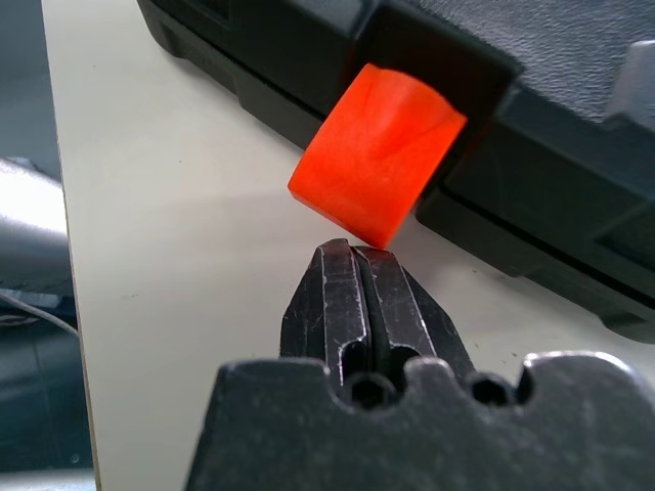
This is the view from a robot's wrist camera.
The orange latch seen at 379,169 is how far from the camera? Answer in mm. Answer: 96
Measure how far the orange latch seen at 379,169 and the surface at 359,59 are from each other. Answer in mm. Answer: 29
what is distance of the surface at 189,16 to the camera
Answer in mm. Answer: 125
